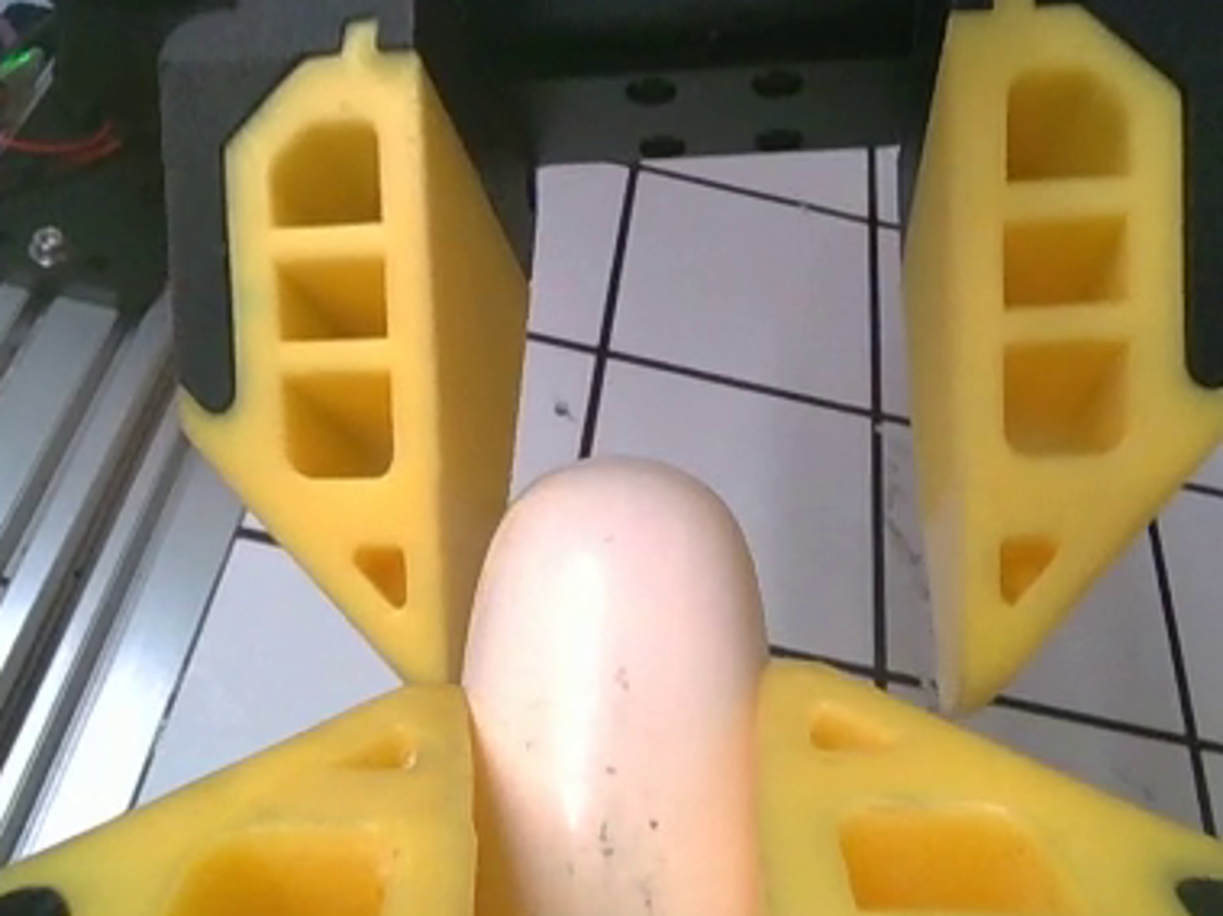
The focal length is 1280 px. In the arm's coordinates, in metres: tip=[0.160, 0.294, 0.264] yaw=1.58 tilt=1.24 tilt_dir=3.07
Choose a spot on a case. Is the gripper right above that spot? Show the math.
Case: pixel (611, 691)
Where the gripper would land: (605, 751)
Gap right in the picture ≈ -0.003 m
Gap up in the picture ≈ -0.002 m
Picture right, in the arm's axes = (cos(yaw), sin(yaw)) = (cos(1.58), sin(1.58)) = (-0.009, 1.000)
Picture up, in the arm's axes = (-sin(yaw), cos(yaw)) = (-1.000, -0.009)
Move = gap right × picture right + gap up × picture up = -0.003 × (-0.009, 1.000) + (-0.002) × (-1.000, -0.009) = (0.002, -0.003) m
Goal = tip + move = (0.160, 0.294) + (0.002, -0.003) = (0.162, 0.291) m
Distance to move = √(0.002² + (-0.003)²) = 0.004 m
Lined up (within 0.02 m)? 0.004 < 0.02, so yes
